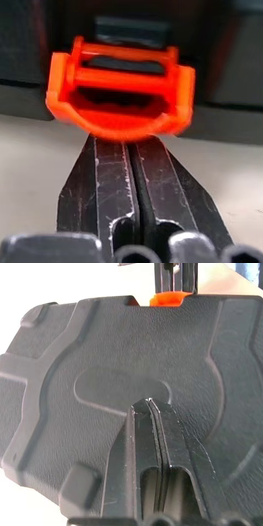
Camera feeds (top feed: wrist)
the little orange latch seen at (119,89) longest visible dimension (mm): 28
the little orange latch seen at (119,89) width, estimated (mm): 19
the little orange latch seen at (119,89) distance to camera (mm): 74
